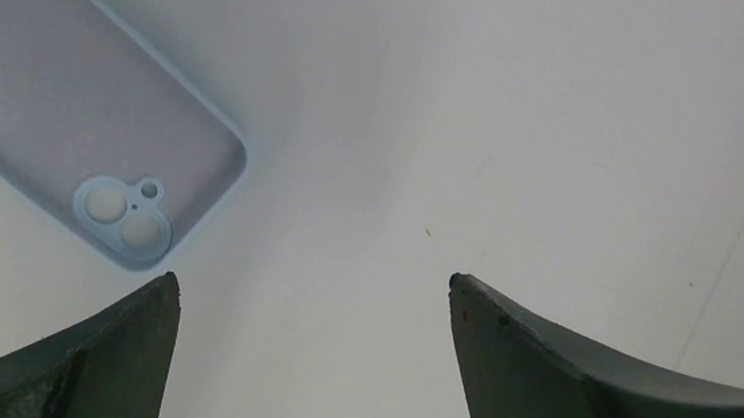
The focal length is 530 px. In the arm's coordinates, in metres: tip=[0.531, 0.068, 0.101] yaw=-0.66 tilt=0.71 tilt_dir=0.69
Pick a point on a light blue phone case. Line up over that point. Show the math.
Light blue phone case: at (34, 75)
Going straight down, the gripper lands at: (281, 232)
Error right in the image ≈ -0.092 m
Error up in the image ≈ 0.065 m
Image right, in the arm's axes = (cos(yaw), sin(yaw)) = (cos(-0.66), sin(-0.66)) = (0.790, -0.613)
Image up, in the arm's axes = (-sin(yaw), cos(yaw)) = (0.613, 0.790)
Move = error right · image right + error up · image up = -0.092 · (0.790, -0.613) + 0.065 · (0.613, 0.790) = (-0.033, 0.108) m
Goal = tip + move = (0.531, 0.068) + (-0.033, 0.108) = (0.498, 0.176) m
Length of the move = √((-0.033)² + 0.108²) = 0.113 m
Already lined up (within 0.02 m)? 0.113 ≥ 0.02, so no
